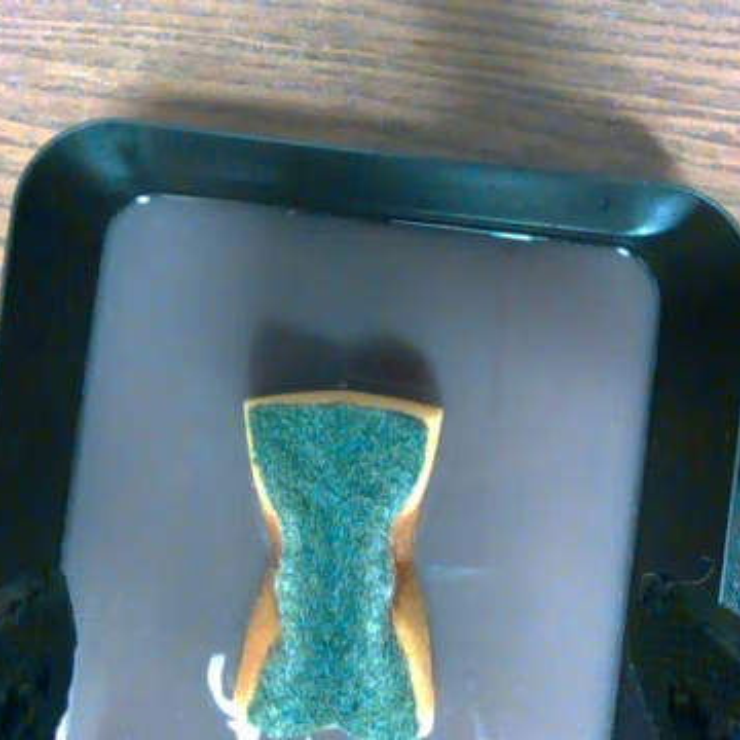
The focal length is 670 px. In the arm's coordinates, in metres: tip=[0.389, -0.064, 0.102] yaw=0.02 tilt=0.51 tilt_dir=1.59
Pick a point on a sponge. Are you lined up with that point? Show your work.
Sponge: pixel (336, 671)
Going straight down, the gripper lands at: (350, 518)
Gap right in the image ≈ -0.004 m
Gap up in the image ≈ -0.039 m
Image right, in the arm's axes = (cos(yaw), sin(yaw)) = (cos(0.02), sin(0.02)) = (1.000, 0.020)
Image up, in the arm's axes = (-sin(yaw), cos(yaw)) = (-0.020, 1.000)
Move = gap right × image right + gap up × image up = -0.004 × (1.000, 0.020) + (-0.039) × (-0.020, 1.000) = (-0.003, -0.039) m
New position = tip + move = (0.389, -0.064) + (-0.003, -0.039) = (0.386, -0.103) m
Distance to move = √((-0.003)² + (-0.039)²) = 0.039 m
Lined up (within 0.02 m)? 0.039 ≥ 0.02, so no
